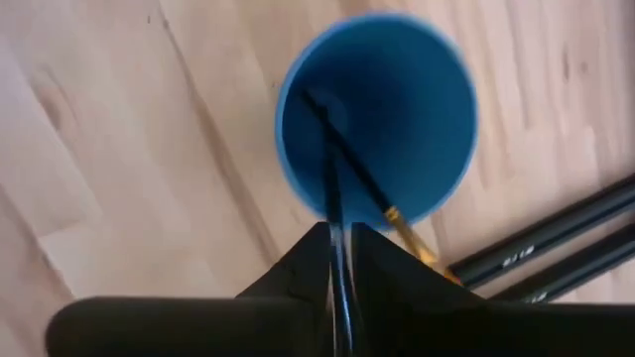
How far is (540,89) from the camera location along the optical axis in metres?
0.282

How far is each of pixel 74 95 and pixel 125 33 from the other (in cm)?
5.2

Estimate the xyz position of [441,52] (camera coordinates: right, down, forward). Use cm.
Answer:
(5.0, -5.2, 12.8)

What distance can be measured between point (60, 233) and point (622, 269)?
1.669ft

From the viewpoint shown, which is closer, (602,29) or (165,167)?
(165,167)

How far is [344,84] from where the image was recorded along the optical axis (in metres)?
0.216

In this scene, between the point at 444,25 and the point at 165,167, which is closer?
the point at 165,167

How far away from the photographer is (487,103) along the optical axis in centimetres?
27.3

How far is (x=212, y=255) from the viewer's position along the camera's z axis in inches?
9.62

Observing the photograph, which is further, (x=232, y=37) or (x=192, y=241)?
(x=192, y=241)

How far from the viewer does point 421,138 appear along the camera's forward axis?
0.164 meters

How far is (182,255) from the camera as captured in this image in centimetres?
23.9

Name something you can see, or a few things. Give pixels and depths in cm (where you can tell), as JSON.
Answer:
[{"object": "round blue plastic cup", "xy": [427, 99], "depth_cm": 15.5}, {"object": "gold ferrule", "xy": [398, 220], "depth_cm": 13.2}, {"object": "thin dark-handled brush", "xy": [330, 188]}]

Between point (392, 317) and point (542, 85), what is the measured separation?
0.304 metres

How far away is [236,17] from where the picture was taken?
217mm

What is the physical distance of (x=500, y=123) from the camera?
27.9cm

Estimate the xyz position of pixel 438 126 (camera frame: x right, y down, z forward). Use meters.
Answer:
(0.059, -0.026, 0.153)

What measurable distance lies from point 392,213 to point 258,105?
0.140m
